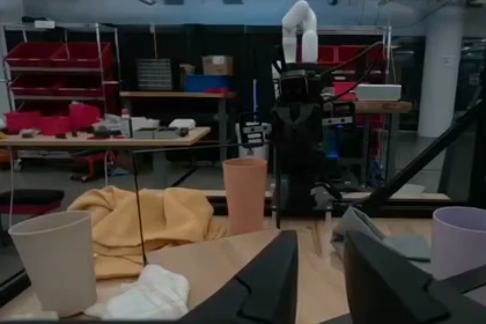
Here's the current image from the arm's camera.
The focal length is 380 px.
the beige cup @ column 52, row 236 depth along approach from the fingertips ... 0.26 meters.
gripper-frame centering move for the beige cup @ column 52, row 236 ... 0.27 meters left / 0.13 meters down.
